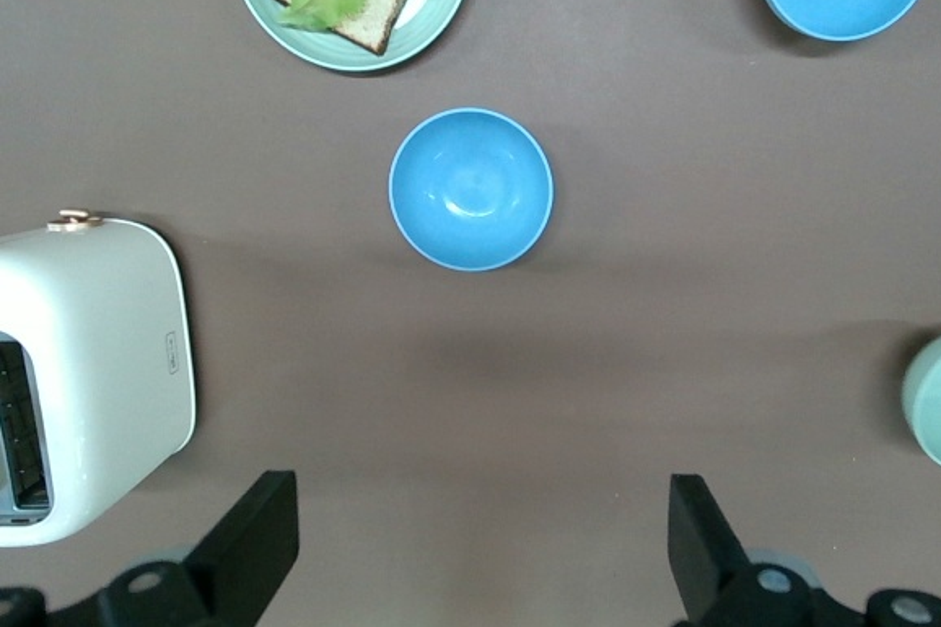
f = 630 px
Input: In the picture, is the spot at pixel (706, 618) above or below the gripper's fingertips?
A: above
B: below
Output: B: below
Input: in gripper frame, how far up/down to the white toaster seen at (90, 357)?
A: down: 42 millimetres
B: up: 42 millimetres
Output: A: down: 42 millimetres
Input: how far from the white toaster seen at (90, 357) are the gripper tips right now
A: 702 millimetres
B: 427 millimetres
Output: B: 427 millimetres
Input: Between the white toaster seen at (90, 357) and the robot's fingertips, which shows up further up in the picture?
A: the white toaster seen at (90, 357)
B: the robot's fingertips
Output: A: the white toaster seen at (90, 357)
